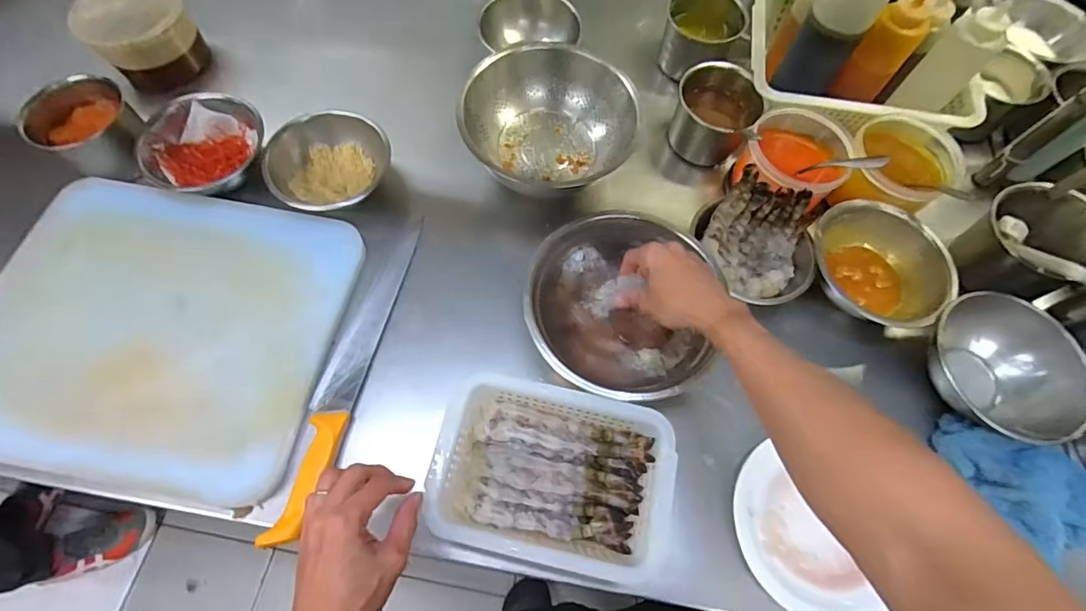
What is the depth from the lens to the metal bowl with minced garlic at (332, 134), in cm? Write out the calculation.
Edge pixels: (260, 160), (391, 159)
Real size parallel to the image plane ≈ 17.1 cm
Apparent size = sqrt((391 - 260)^2 + (160 - 159)^2) = 131 px
Focal length ≈ 500 px
Distance from the camera = focal length * real size / apparent size = 500 * 17.1 / 131 = 65.3 cm
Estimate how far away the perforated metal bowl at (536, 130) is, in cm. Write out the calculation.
Edge pixels: (456, 120), (639, 120)
Real size parallel to the image plane ≈ 24.1 cm
Apparent size = 639 - 456 = 183 px
Distance from the camera = focal length * real size / apparent size = 500 * 24.1 / 183 = 65.8 cm
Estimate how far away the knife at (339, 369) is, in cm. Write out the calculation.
Edge pixels: (403, 236), (276, 546)
Real size parallel to the image plane ≈ 38.4 cm
Apparent size = sqrt((403 - 276)^2 + (546 - 236)^2) = 335 px
Distance from the camera = focal length * real size / apparent size = 500 * 38.4 / 335 = 57.3 cm
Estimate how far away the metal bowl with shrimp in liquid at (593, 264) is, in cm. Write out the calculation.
Edge pixels: (527, 277), (720, 276)
Real size parallel to the image plane ≈ 22.9 cm
Apparent size = sqrt((720 - 527)^2 + (277 - 276)^2) = 193 px
Distance from the camera = focal length * real size / apparent size = 500 * 22.9 / 193 = 59.3 cm
